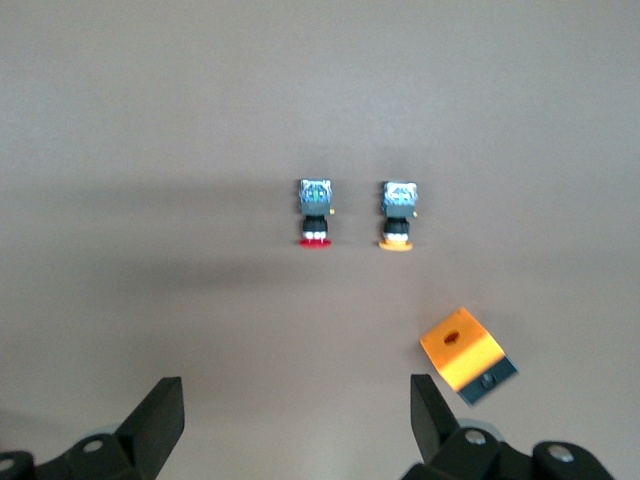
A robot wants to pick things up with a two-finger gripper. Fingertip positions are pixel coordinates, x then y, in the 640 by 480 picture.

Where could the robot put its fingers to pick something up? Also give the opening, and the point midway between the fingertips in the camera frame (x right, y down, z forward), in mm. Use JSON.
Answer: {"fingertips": [[439, 381], [499, 335]], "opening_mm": 90, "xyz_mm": [175, 140, 460]}

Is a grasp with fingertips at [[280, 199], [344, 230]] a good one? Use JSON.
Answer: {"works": true}

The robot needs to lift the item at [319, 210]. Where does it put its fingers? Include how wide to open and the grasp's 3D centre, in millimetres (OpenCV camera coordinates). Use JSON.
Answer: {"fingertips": [[291, 211], [337, 212]], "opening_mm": 53, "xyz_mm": [-9, -34, 448]}

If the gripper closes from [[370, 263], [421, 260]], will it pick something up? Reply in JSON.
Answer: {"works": false, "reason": "misses"}

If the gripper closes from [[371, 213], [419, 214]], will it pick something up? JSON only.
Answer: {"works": true}

